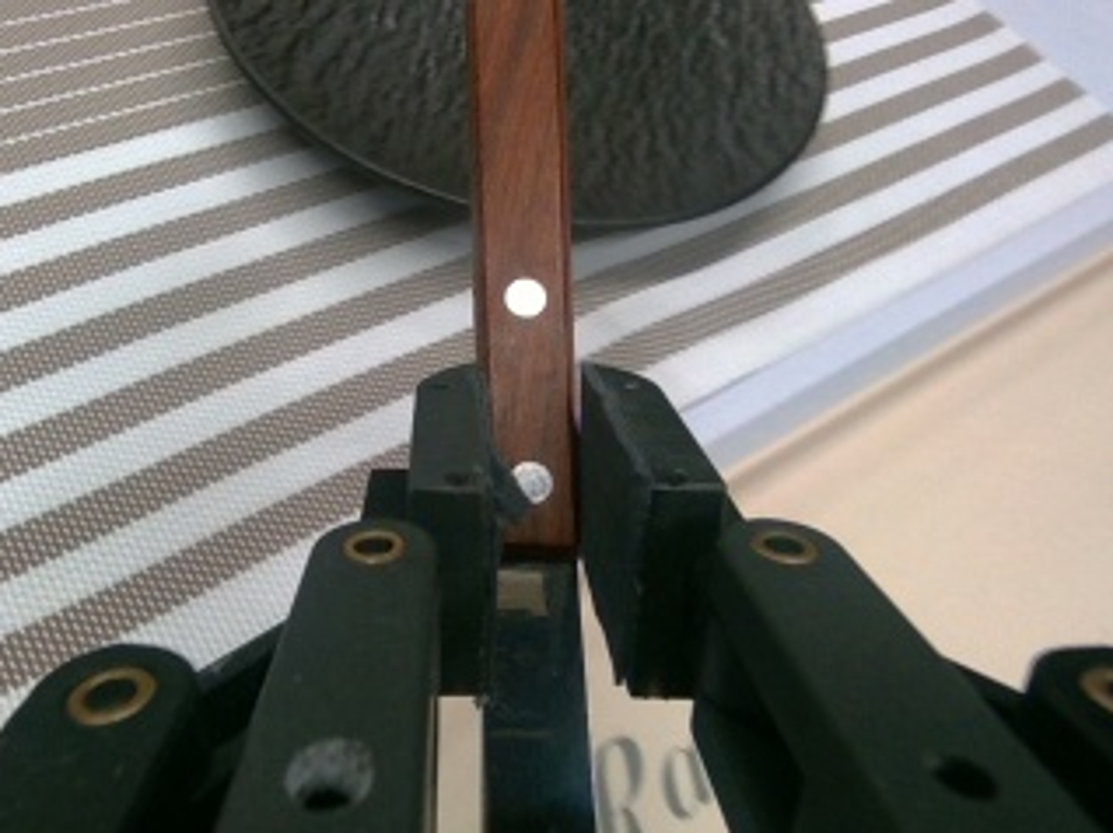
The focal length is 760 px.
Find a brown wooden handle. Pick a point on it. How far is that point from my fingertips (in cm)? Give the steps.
Where the fingertips would meet: pixel (522, 433), depth ≈ 11.2 cm
Brown wooden handle: pixel (509, 197), depth ≈ 10.6 cm
Forward = object depth - fingertip depth = 10.6 - 11.2 = -0.6 cm
Right of the fingertips ≈ -0.2 cm
Down from the fingertips ≈ -3.3 cm
Total distance = sqrt(forward^2 + right^2 + down^2) = sqrt((-0.6)^2 + (-0.2)^2 + (-3.3)^2) = 3.4 cm
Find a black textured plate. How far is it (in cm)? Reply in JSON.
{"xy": [694, 71], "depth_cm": 26.1}
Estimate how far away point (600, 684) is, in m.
0.166
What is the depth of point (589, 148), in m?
0.235
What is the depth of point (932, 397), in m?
0.220
